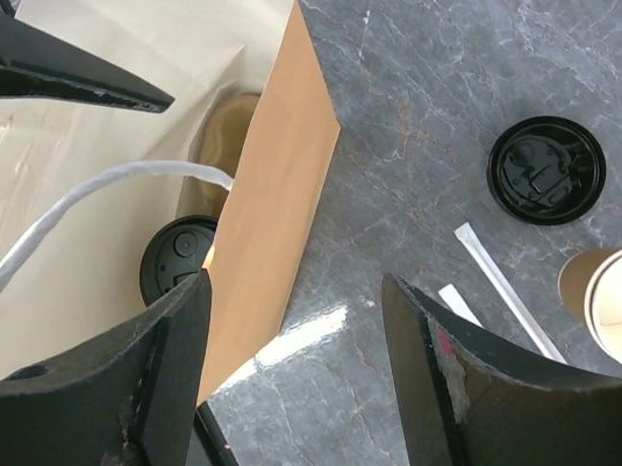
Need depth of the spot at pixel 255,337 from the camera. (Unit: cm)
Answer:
33.6 centimetres
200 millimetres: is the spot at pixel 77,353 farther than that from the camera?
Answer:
no
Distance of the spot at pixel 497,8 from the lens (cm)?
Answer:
39.9 centimetres
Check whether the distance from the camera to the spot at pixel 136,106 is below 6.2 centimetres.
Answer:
no
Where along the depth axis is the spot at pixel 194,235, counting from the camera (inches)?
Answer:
13.0 inches
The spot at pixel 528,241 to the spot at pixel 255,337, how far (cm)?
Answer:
25.6 centimetres
